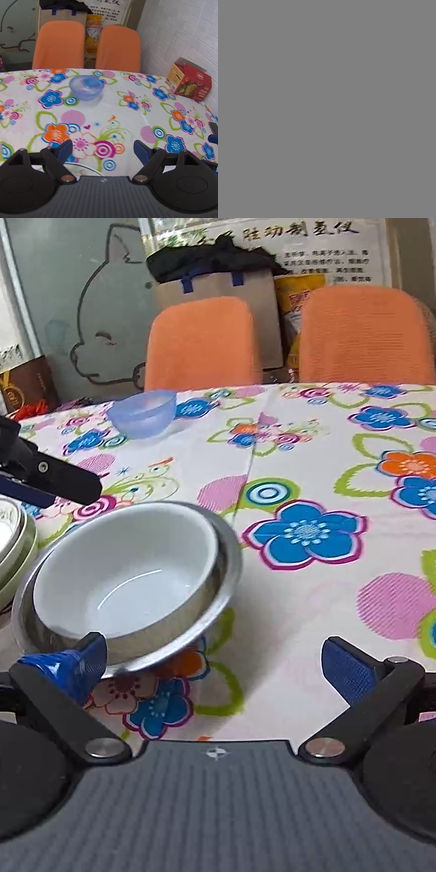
Where along the depth axis is the red cracker box seen at (189, 81), counting from the camera, in cm? Leave out the unit. Answer: 48
The stacked plates seen at (82, 170) or the spot at (205, 55): which one is farther away from the camera? Answer: spot at (205, 55)
Compare the depth of the translucent blue bowl seen at (86, 87) and the spot at (82, 145); which is closer to the camera? Answer: spot at (82, 145)
From the camera, how far is the spot at (17, 134), in cm? Leave out the unit. Answer: 24
Determine whether the spot at (173, 108) or the spot at (207, 101) is closer to the camera. Answer: spot at (173, 108)
